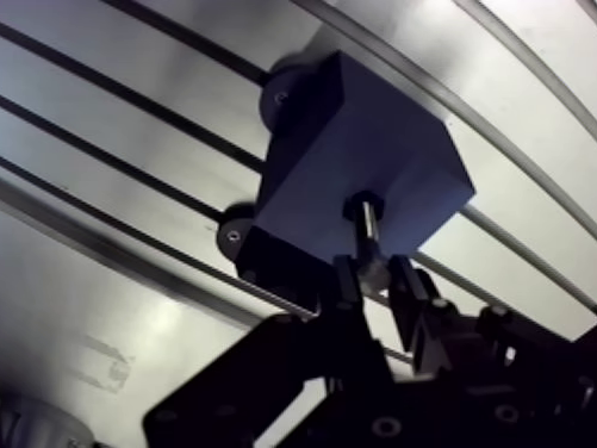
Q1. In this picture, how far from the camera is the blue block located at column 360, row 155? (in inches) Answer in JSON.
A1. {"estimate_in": 7.4}

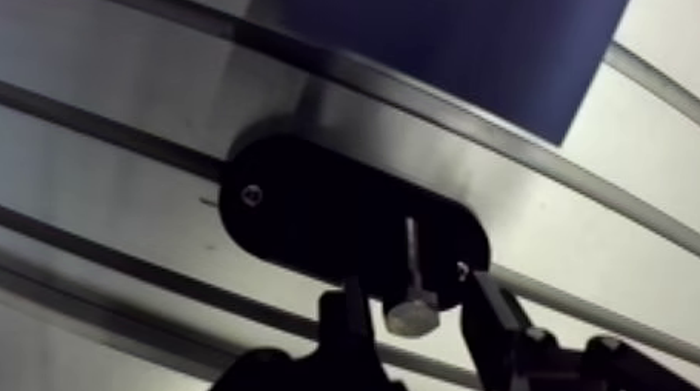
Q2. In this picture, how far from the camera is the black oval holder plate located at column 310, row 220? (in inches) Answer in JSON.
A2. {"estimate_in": 8.2}

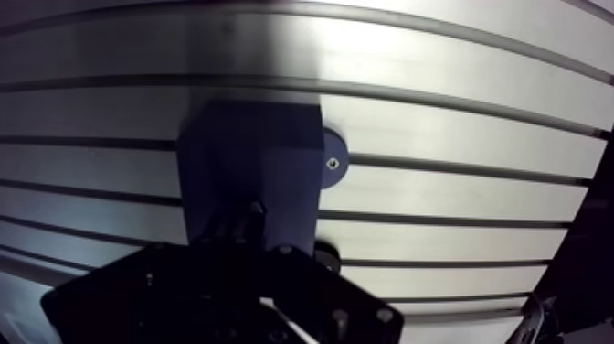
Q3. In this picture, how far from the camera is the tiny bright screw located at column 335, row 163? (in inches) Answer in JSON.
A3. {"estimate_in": 9.4}

